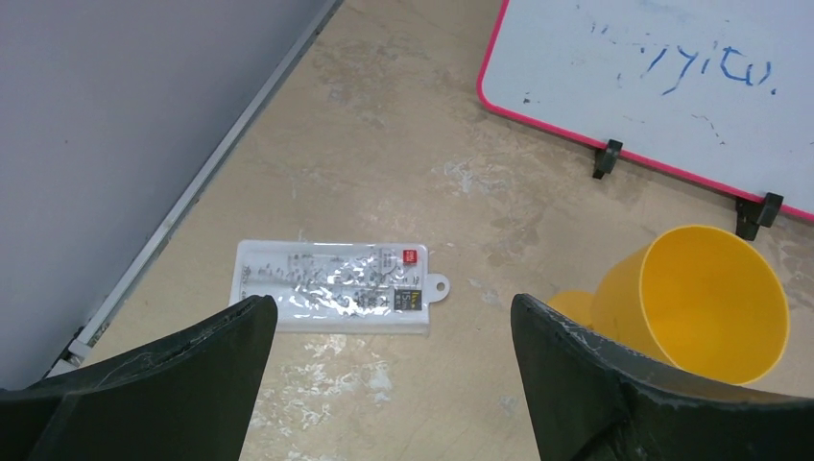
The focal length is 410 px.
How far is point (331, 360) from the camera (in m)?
0.35
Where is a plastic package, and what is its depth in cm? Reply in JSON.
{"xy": [346, 287], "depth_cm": 37.0}
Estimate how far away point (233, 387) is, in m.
0.11
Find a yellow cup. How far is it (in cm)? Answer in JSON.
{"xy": [687, 303], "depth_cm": 27.3}
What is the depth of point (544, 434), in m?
0.11
